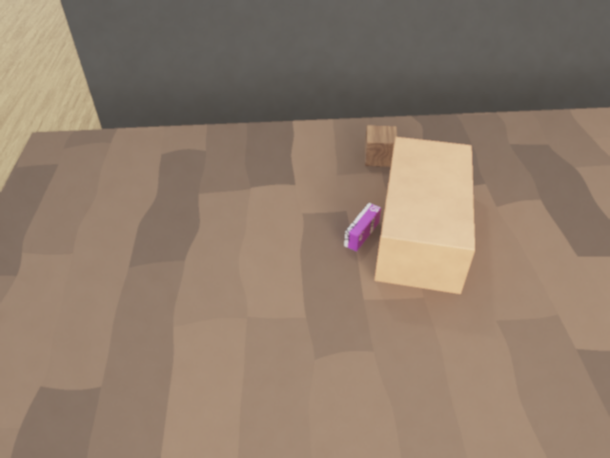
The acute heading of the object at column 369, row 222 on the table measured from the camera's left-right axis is 57°.
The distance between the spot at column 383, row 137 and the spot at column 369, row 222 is 5.5 in.
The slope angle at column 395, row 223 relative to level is 0°.
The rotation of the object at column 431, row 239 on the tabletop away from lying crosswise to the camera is 78°.
